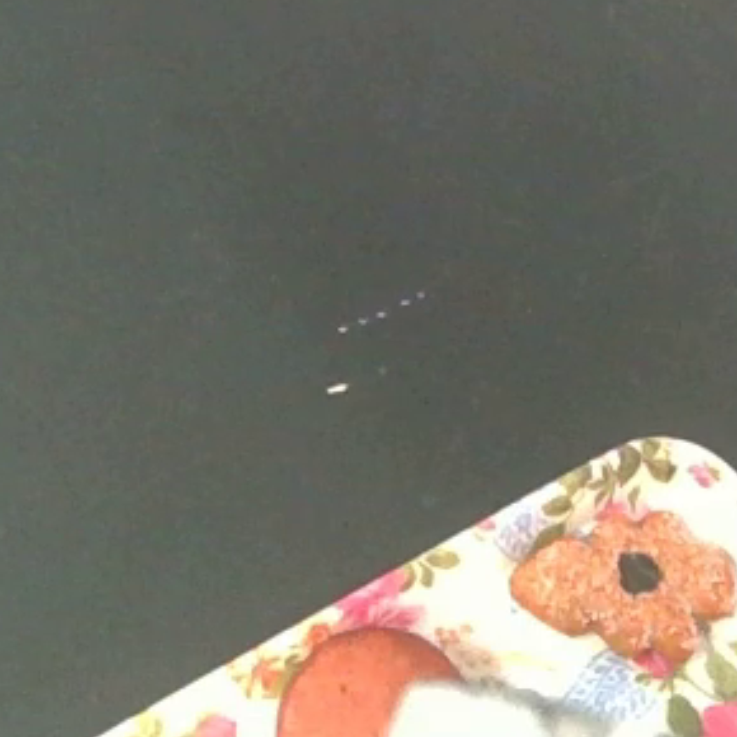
Operator: If the orange cookie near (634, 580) were slid sideways to the nearer side edge of the photo, which edge would it reach, left or right?
[a] left
[b] right
Robot: b
Operator: Is a leftward sweep from the image centre the one that risks meeting the orange cookie?
[a] yes
[b] no
Robot: b
